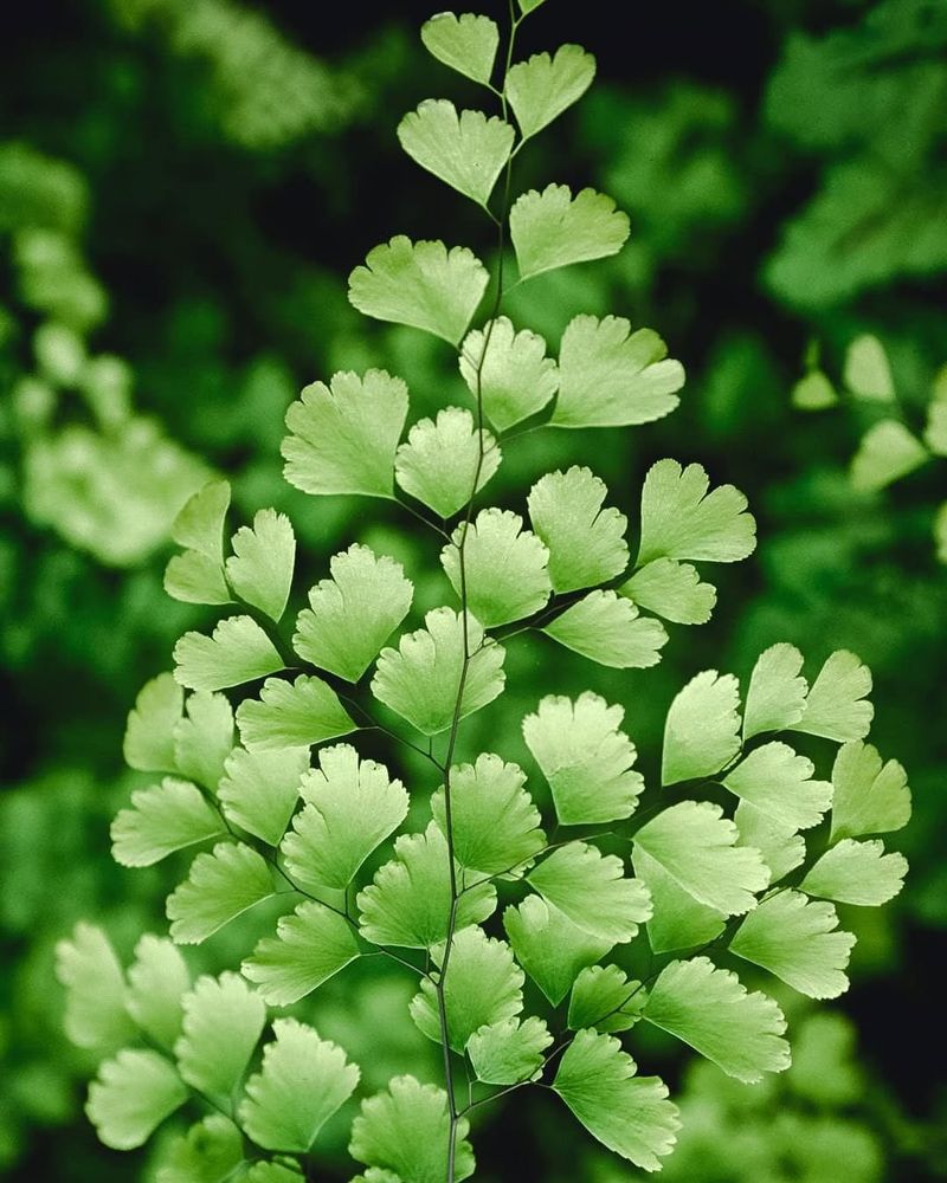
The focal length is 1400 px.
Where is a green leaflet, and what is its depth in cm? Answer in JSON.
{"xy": [341, 819], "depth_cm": 14.6}
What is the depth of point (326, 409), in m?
0.146
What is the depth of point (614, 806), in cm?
14.4
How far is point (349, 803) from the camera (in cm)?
14.6
